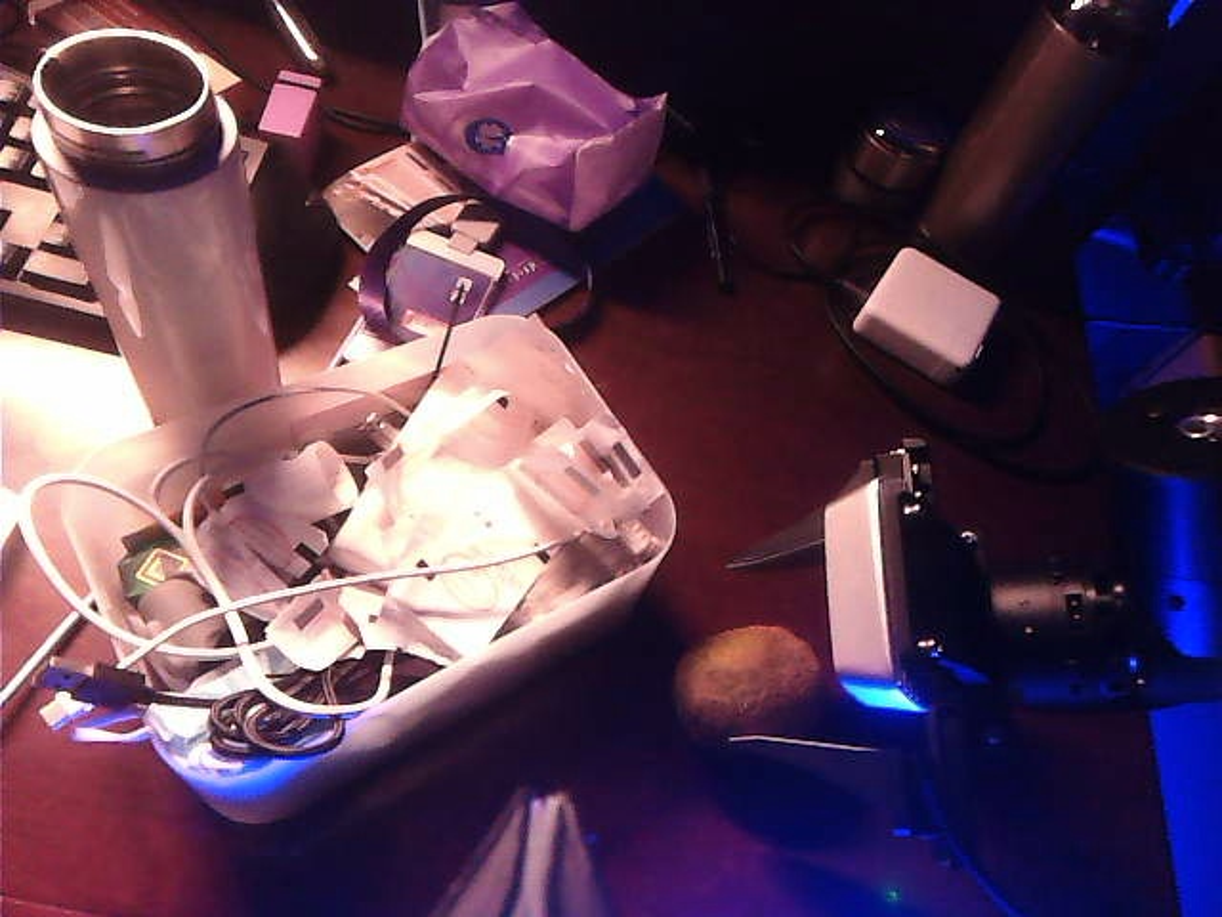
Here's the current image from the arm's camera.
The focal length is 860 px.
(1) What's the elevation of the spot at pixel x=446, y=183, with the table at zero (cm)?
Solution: Around 1.6 centimetres
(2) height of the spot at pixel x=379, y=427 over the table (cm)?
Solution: Around 6.1 centimetres
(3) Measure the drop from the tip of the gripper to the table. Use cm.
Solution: Around 31.5 centimetres
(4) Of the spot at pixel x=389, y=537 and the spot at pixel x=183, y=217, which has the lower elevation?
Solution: The spot at pixel x=389, y=537
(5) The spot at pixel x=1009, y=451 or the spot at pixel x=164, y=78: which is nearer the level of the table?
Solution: The spot at pixel x=1009, y=451
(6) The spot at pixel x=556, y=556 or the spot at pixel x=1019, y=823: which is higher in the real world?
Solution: The spot at pixel x=556, y=556
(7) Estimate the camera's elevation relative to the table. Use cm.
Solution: Around 41.5 centimetres
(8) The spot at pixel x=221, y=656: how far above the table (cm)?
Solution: Around 7.1 centimetres
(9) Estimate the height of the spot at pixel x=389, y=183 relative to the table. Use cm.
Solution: Around 1.6 centimetres
